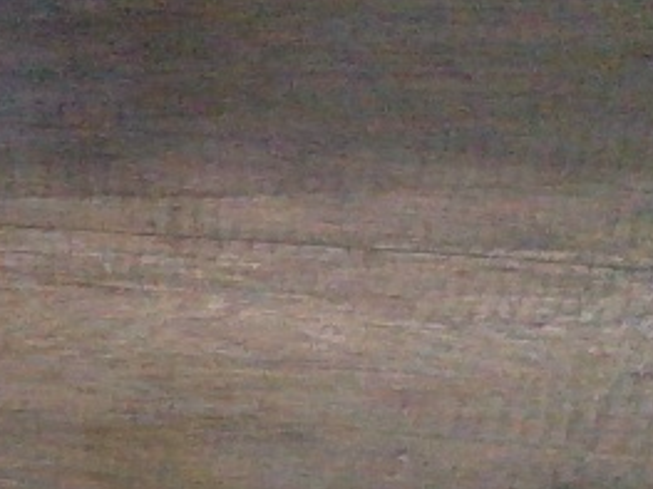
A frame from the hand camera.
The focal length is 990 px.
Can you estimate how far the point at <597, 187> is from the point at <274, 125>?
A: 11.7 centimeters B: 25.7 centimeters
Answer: A
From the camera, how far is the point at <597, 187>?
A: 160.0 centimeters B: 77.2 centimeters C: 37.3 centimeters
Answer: C
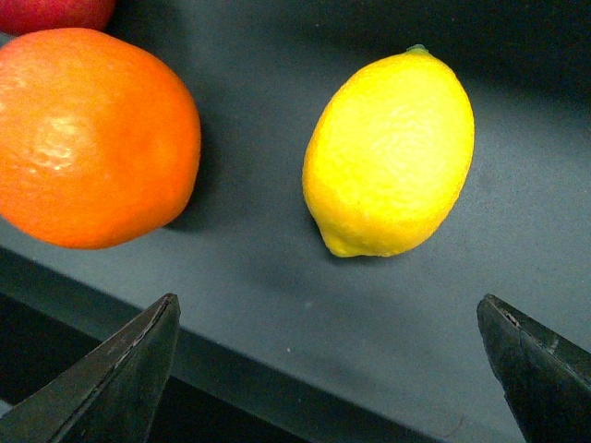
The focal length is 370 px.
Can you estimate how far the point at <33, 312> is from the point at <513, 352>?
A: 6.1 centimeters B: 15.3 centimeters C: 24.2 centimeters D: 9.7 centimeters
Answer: C
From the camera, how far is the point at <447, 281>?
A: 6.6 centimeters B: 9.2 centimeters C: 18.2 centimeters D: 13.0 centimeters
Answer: C
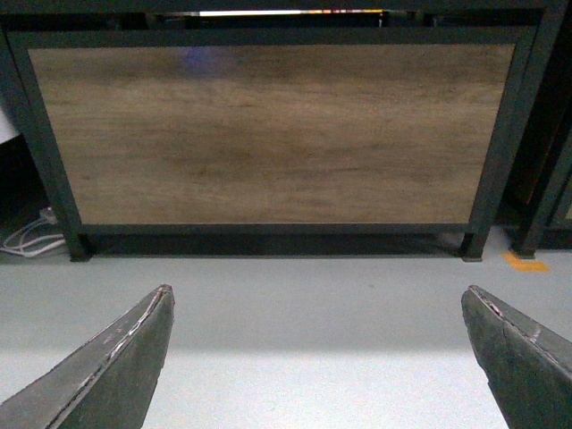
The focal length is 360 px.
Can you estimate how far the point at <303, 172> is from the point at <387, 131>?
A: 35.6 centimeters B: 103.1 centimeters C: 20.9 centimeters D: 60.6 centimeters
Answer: C
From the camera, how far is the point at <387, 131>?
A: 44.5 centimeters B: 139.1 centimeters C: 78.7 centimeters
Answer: C
